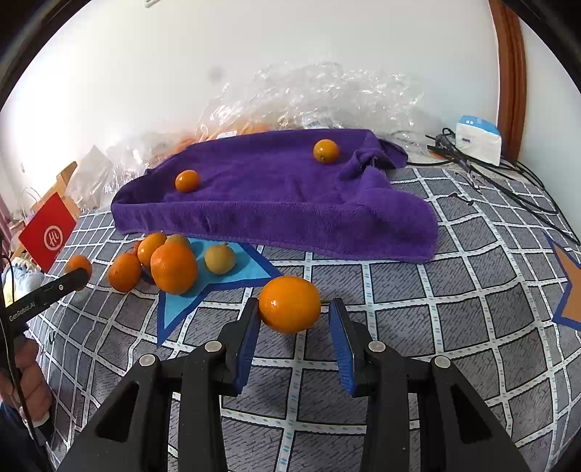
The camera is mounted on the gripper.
1. Where in the image do you see the purple towel, and how far from the camera (in centimeters)? If it isn't there, say "missing".
column 276, row 203, 16.6 centimetres
2. Does the photo show a blue star? True or false?
True
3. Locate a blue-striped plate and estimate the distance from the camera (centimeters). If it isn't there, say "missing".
missing
